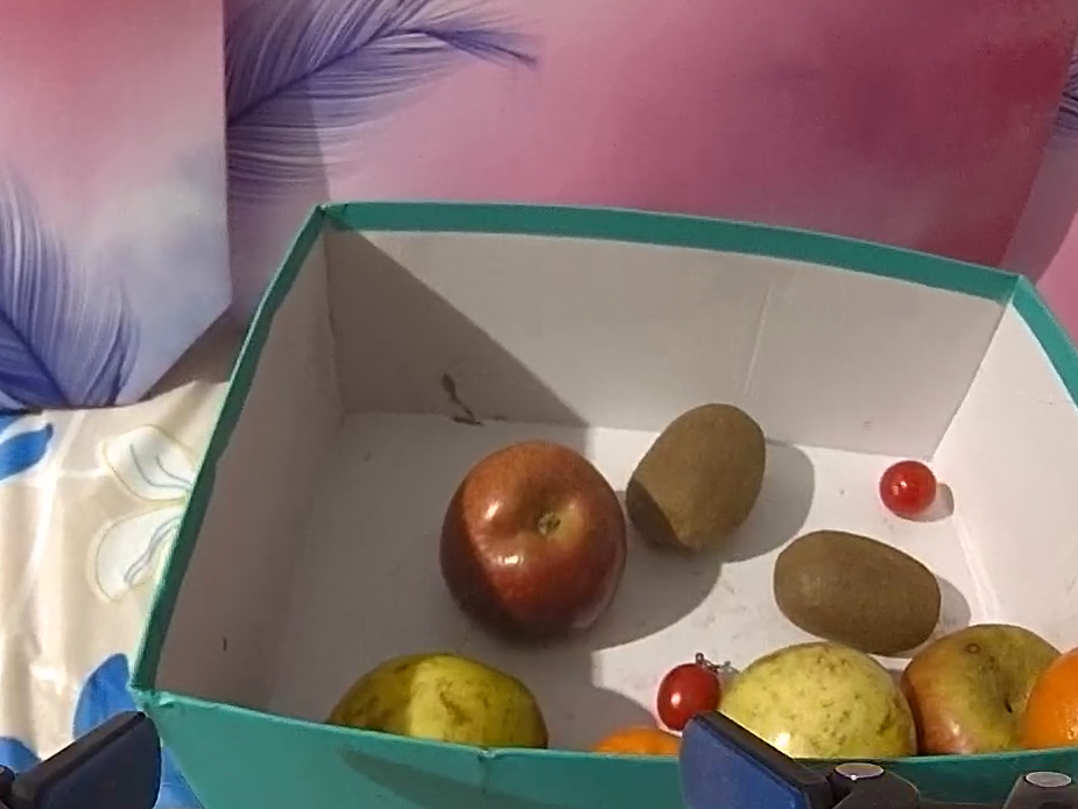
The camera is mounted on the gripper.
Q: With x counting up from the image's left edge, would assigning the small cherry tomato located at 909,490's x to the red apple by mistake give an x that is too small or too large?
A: too large
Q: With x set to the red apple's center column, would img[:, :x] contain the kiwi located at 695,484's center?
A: no
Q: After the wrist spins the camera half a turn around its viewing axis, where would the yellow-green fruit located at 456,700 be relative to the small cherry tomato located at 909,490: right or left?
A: right
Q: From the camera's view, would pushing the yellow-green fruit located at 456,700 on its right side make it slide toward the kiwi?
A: no
